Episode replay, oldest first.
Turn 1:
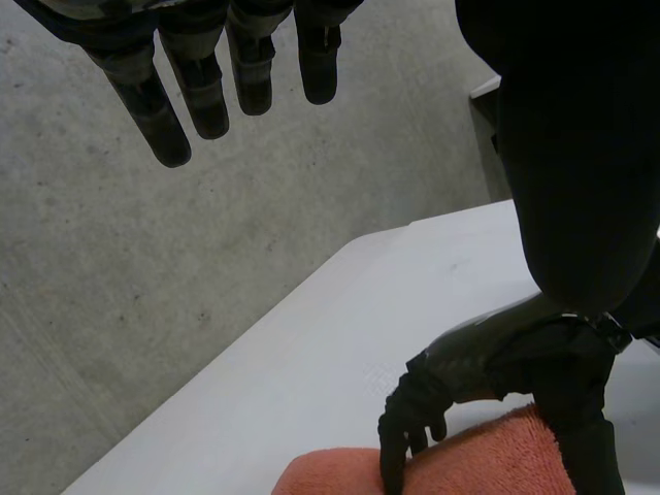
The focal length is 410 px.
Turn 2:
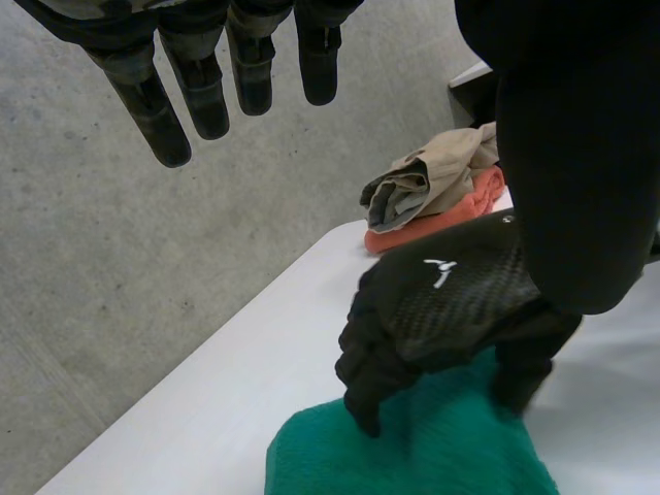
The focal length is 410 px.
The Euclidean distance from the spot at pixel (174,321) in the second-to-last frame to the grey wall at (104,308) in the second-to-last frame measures 113 mm.
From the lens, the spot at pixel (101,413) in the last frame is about 604 mm away.
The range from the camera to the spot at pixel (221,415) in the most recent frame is 489 mm.
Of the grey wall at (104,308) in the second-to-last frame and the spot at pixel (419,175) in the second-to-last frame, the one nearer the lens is the grey wall at (104,308) in the second-to-last frame.
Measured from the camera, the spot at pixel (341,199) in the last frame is 1080 mm away.
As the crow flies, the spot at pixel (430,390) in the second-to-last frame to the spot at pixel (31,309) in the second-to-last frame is 566 mm.
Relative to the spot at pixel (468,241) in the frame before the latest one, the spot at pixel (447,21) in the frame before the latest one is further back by 951 mm.
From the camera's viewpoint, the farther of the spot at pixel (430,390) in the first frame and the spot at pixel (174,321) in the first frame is the spot at pixel (174,321) in the first frame.
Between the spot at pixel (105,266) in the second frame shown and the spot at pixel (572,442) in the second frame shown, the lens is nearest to the spot at pixel (572,442) in the second frame shown.
